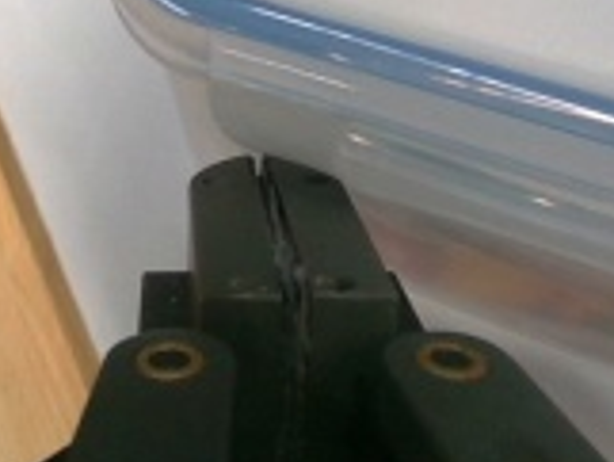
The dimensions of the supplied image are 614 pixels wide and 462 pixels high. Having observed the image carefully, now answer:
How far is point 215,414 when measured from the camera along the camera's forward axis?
6.6cm

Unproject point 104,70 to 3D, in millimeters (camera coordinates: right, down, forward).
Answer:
(-40, -32, 158)

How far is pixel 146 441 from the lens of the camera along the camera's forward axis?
0.06 m

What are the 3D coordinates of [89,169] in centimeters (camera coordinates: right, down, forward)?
(-4.0, -1.1, 15.0)

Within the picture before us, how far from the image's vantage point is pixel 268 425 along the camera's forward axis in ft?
0.27

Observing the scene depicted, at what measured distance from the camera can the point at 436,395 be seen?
0.07m

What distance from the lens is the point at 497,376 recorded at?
0.07 meters

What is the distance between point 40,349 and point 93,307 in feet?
0.07

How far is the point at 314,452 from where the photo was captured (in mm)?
82

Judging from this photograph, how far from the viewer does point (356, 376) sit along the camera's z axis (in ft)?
0.27

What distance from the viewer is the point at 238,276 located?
0.273 ft

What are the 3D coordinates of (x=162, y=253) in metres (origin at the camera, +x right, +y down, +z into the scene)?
(-0.025, 0.004, 0.142)

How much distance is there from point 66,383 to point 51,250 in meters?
0.03

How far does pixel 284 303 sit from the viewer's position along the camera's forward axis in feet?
0.27
